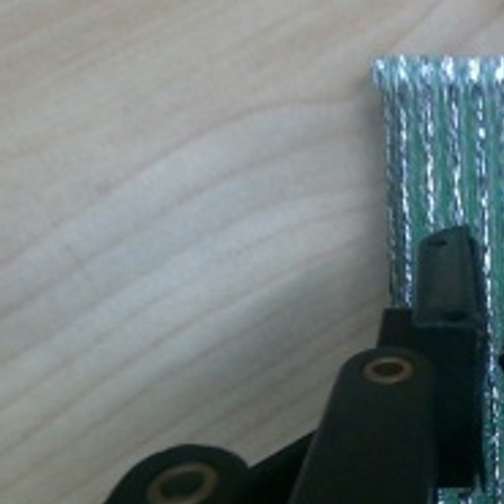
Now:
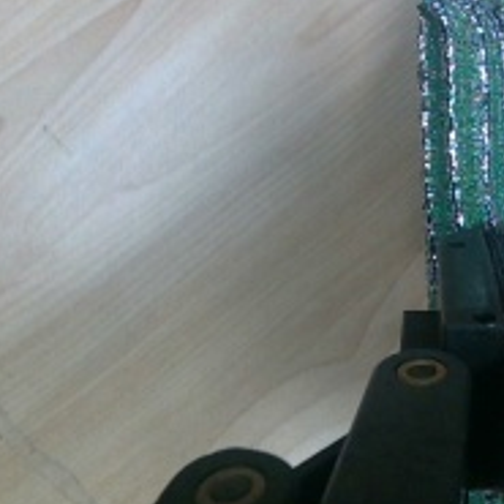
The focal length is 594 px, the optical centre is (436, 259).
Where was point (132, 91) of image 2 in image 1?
out of view
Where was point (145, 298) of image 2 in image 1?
out of view
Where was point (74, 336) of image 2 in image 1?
out of view
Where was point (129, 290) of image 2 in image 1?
out of view
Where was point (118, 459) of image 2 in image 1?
out of view
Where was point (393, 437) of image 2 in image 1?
on the gripper
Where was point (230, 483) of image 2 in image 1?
on the gripper
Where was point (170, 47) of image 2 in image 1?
out of view
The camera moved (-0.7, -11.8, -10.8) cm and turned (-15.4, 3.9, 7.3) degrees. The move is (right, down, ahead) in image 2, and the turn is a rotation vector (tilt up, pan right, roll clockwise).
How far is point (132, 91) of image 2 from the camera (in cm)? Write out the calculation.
Match in image 1: out of view, so can't triangulate
Depth by eye ≈ 23.1 cm
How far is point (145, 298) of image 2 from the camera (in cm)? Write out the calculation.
Match in image 1: out of view, so can't triangulate
Depth by eye ≈ 23.6 cm
